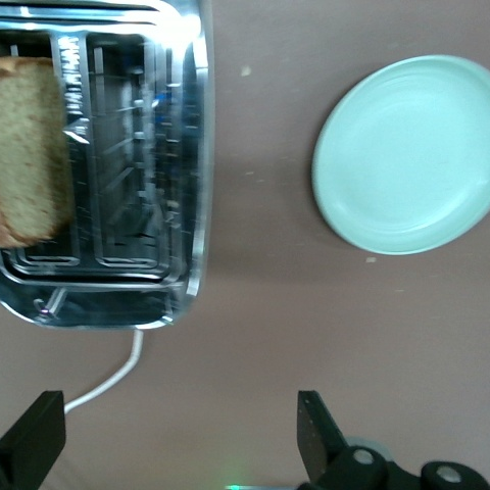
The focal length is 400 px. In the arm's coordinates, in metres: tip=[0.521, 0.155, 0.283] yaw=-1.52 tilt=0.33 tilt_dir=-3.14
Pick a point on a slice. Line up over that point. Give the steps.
Slice: pixel (5, 114)
Going straight down, the gripper lands at: (194, 270)
Error right in the image ~ -0.094 m
Error up in the image ~ 0.107 m
Image right, in the arm's axes = (cos(yaw), sin(yaw)) = (cos(-1.52), sin(-1.52)) = (0.051, -0.999)
Image up, in the arm's axes = (-sin(yaw), cos(yaw)) = (0.999, 0.051)
Move = error right * image right + error up * image up = -0.094 * (0.051, -0.999) + 0.107 * (0.999, 0.051) = (0.102, 0.099) m
New position = tip + move = (0.521, 0.155) + (0.102, 0.099) = (0.623, 0.254) m
Length of the move = sqrt(0.102**2 + 0.099**2) = 0.142 m
Lined up to begin with (within 0.02 m)? 0.142 >= 0.02, so no
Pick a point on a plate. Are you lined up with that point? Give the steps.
Plate: pixel (419, 147)
Going straight down, the gripper lands at: (194, 270)
Error right in the image ~ 0.229 m
Error up in the image ~ 0.050 m
Image right, in the arm's axes = (cos(yaw), sin(yaw)) = (cos(-1.52), sin(-1.52)) = (0.051, -0.999)
Image up, in the arm's axes = (-sin(yaw), cos(yaw)) = (0.999, 0.051)
Move = error right * image right + error up * image up = 0.229 * (0.051, -0.999) + 0.050 * (0.999, 0.051) = (0.062, -0.226) m
New position = tip + move = (0.521, 0.155) + (0.062, -0.226) = (0.583, -0.071) m
Length of the move = sqrt(0.062**2 + (-0.226)**2) = 0.234 m
Lined up (within 0.02 m)? 0.234 >= 0.02, so no
